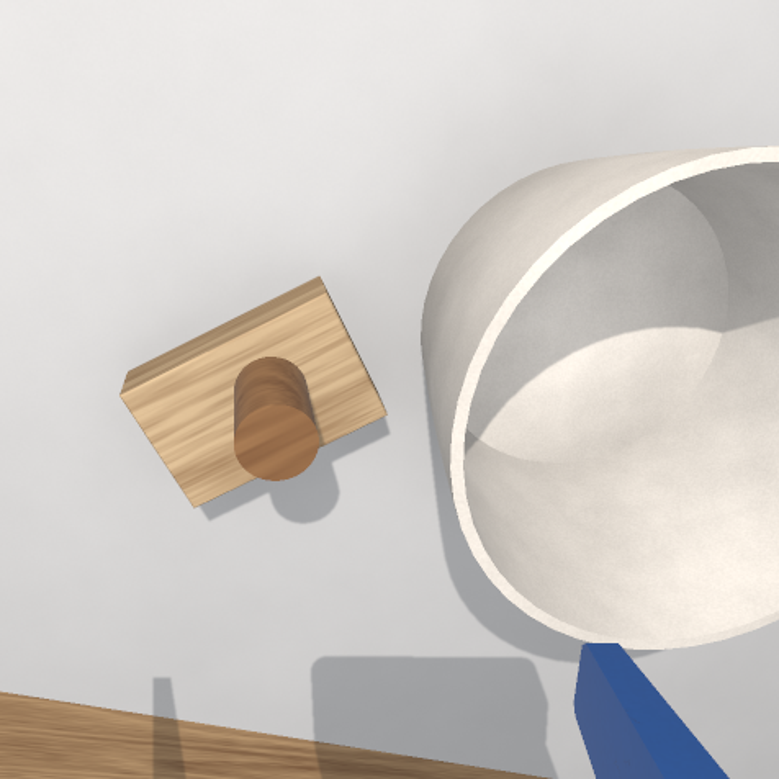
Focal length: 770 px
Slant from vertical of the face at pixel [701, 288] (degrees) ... 90°
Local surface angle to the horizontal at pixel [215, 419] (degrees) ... 0°
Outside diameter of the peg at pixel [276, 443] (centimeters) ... 2 centimetres
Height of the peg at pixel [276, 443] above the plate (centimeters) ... 3 centimetres
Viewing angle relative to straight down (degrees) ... 25°
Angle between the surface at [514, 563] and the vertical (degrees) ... 7°
